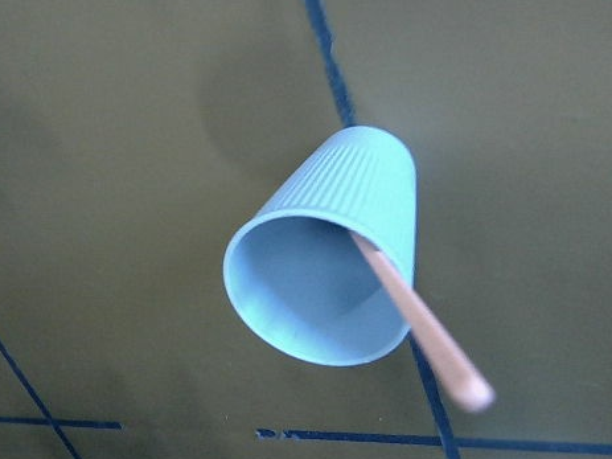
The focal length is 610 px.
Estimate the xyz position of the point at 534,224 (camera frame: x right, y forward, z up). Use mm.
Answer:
(121, 333, 3)

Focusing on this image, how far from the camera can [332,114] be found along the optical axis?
0.33m

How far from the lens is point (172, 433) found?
554 millimetres

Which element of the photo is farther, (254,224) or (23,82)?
(23,82)

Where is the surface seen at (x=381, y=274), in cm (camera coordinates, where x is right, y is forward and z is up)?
(2.8, 23.5, -1.7)

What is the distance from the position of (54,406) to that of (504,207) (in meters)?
0.47

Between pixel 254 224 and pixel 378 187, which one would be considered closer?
pixel 254 224

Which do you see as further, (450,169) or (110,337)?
(110,337)

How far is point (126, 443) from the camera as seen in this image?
23.21 inches

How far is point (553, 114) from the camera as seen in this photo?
0.976 feet

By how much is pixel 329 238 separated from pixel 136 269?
180 millimetres

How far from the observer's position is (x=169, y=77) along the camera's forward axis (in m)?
0.34

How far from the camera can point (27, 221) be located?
452 mm

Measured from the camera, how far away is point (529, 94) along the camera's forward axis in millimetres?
295

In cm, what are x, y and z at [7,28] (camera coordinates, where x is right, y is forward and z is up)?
(-18.3, 35.7, 12.3)

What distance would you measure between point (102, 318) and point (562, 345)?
1.103ft

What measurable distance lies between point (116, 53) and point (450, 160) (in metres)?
0.20

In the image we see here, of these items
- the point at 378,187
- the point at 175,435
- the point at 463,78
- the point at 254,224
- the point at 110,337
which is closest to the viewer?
the point at 254,224

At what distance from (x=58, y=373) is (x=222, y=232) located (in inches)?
10.50

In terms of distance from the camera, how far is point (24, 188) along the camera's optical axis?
0.43 metres

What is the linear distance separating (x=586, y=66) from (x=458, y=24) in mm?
60

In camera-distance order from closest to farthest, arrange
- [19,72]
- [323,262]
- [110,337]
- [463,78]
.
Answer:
[463,78]
[323,262]
[19,72]
[110,337]

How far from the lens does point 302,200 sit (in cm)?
24.6
